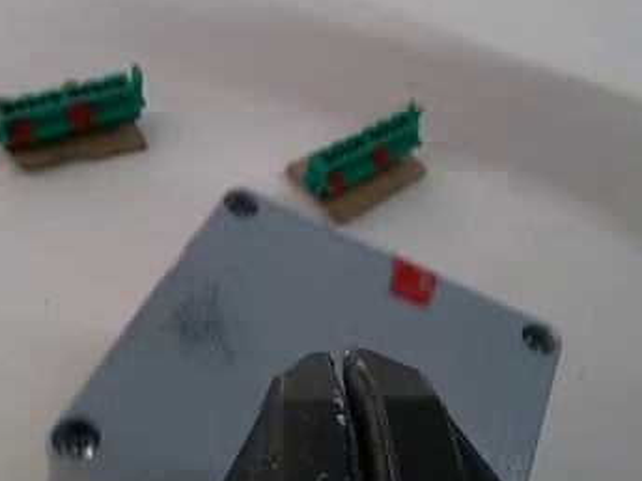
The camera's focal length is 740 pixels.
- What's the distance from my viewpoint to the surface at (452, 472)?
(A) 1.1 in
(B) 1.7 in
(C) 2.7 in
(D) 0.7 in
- C
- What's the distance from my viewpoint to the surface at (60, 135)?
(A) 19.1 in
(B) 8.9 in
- B
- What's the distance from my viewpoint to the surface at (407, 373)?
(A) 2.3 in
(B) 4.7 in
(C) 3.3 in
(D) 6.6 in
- C
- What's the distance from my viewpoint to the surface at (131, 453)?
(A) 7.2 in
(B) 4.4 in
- B
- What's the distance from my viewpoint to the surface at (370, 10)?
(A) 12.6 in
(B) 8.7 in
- A
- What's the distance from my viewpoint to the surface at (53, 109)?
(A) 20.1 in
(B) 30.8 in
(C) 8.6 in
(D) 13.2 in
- C
